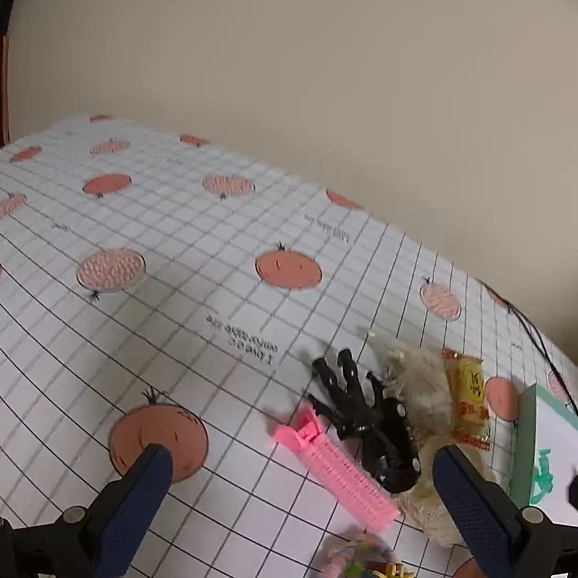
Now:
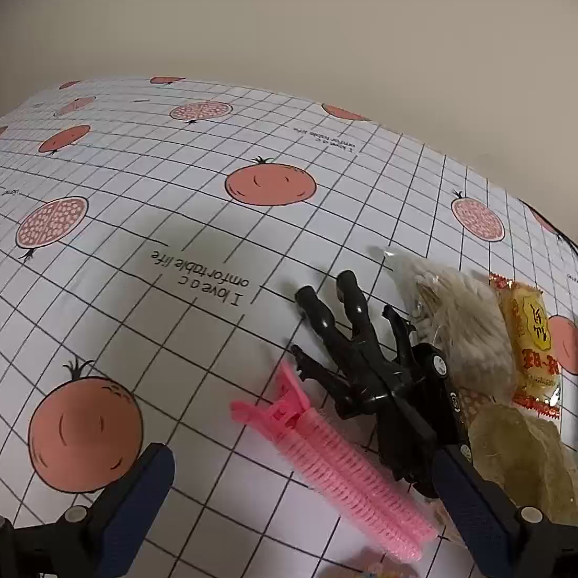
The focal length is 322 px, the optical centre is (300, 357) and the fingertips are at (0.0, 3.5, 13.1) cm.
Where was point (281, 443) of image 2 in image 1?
[303, 454]
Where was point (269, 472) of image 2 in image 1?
[293, 473]
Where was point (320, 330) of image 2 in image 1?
[327, 385]
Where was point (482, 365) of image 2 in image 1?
[428, 411]
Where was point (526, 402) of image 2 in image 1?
[462, 437]
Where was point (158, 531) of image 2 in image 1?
[217, 511]
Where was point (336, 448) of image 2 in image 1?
[337, 457]
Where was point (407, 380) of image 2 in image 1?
[381, 418]
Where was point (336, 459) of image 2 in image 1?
[339, 462]
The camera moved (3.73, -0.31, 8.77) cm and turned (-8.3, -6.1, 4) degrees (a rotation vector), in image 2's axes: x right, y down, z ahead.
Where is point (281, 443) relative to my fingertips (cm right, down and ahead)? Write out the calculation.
Match in image 1: (303, 454)
Lens distortion: small
Without the rotation = (303, 454) rotated by (8.3, 6.1, -4) degrees = (342, 404)
Shift in x = 342 − 281 = 61 px
Pixels from centre = 342 − 300 = 42 px
Depth = (focal length × move right − pixels from centre × move ahead) ÷ shift = (322 × 3.73 − 42 × 8.77) ÷ 61 = (1201.06 − 368.34) ÷ 61 = 832.72 ÷ 61 = 13.7 cm
Right of the camera ≈ -0.8 cm
Down from the camera ≈ 3.8 cm
From the fingertips = (right, down, depth) − fingertips = (-0.8, 3.8, 13.7) − (0.0, 3.5, 13.1) = (-0.8, 0.3, 0.6) cm
If I closed now, would that point be between the fingertips? yes
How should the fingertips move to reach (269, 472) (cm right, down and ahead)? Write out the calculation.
Match in image 1: (293, 473)
Lens distortion: small
Without the rotation = (293, 473) rotated by (8.3, 6.1, -4) degrees = (333, 422)
Shift in x = 333 − 269 = 64 px
Pixels from centre = 333 − 300 = 33 px
Depth = (focal length × move right − pixels from centre × move ahead) ÷ shift = (322 × 3.73 − 33 × 8.77) ÷ 64 = (1201.06 − 289.41) ÷ 64 = 911.65 ÷ 64 = 14.2 cm
Right of the camera ≈ -1.5 cm
Down from the camera ≈ 5.4 cm
From the fingertips = (right, down, depth) − fingertips = (-1.5, 5.4, 14.2) − (0.0, 3.5, 13.1) = (-1.5, 1.9, 1.1) cm
If I closed now, would that point be between the fingertips? no
